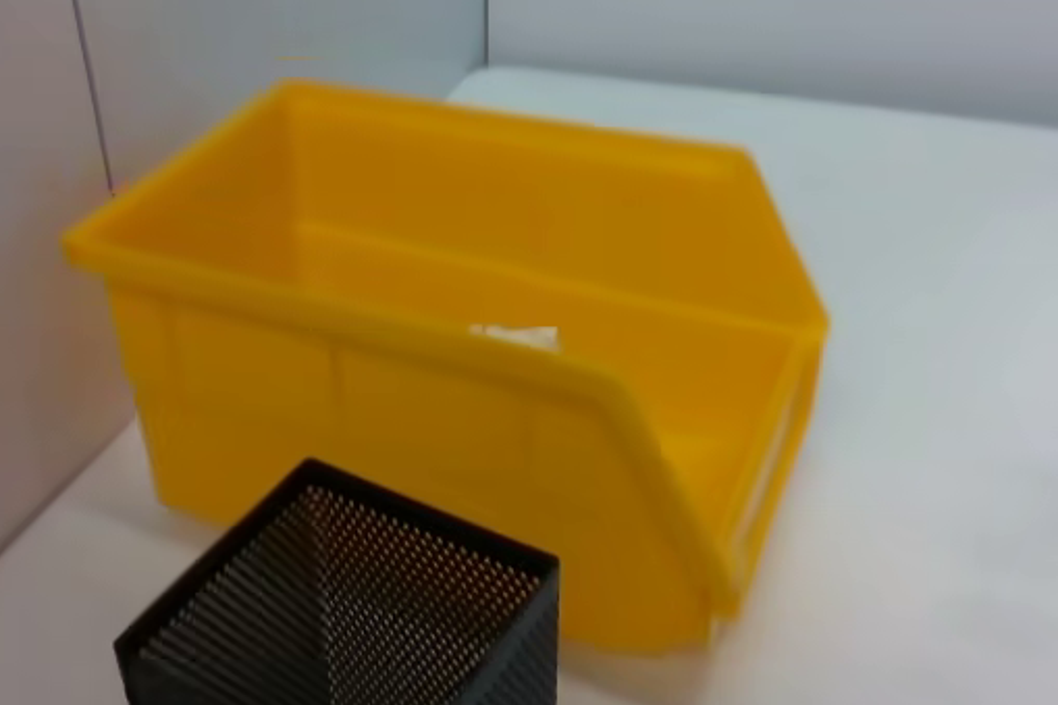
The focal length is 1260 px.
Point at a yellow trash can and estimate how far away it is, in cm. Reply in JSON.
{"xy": [300, 200], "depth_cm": 51.7}
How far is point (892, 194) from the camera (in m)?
0.66
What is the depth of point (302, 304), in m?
0.37
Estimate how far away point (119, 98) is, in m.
0.48
